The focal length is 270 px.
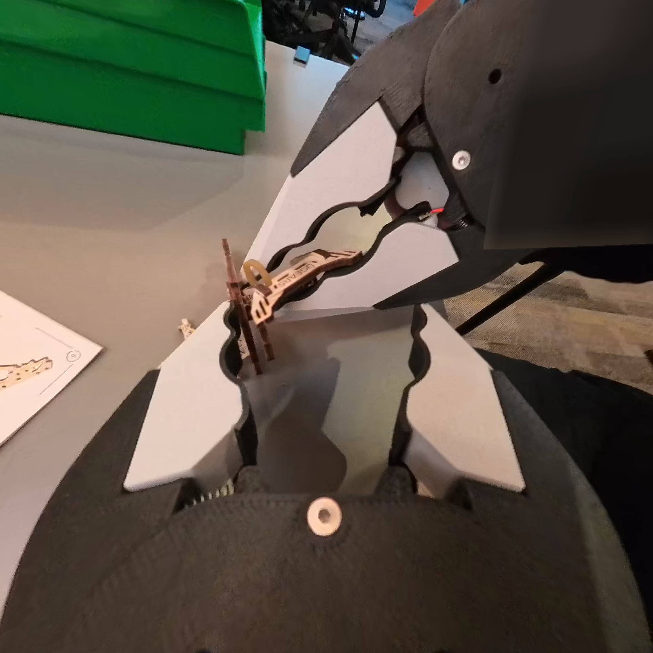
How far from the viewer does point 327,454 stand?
154mm

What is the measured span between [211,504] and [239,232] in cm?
20.1

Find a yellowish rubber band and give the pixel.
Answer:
[256, 272]

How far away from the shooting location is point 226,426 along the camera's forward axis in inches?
2.72

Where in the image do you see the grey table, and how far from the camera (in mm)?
(106, 229), 186 mm

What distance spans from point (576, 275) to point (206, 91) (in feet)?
6.809

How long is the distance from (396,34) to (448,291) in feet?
0.293

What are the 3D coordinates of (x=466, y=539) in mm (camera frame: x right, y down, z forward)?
(24, 36, 46)

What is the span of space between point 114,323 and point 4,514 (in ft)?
0.301

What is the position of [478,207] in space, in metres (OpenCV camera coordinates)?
(0.055, -0.043, 0.100)

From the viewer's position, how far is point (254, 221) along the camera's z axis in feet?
0.732

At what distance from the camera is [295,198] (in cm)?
11.4

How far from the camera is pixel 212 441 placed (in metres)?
0.065

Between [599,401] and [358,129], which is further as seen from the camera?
[599,401]

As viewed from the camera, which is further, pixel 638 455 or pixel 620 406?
pixel 620 406

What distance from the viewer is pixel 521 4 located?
0.078 meters

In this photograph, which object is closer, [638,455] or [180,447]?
[180,447]

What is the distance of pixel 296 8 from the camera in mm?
2361

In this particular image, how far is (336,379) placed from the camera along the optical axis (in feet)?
0.579
